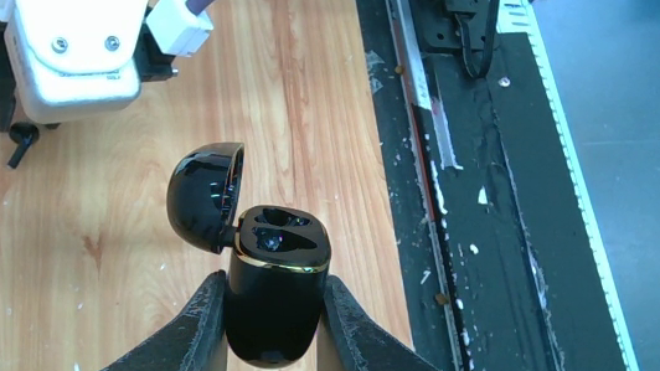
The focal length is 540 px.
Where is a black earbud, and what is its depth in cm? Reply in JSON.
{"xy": [276, 242], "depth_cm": 12.0}
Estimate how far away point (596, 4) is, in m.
0.495
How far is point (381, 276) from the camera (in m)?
0.368
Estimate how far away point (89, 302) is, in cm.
32.7
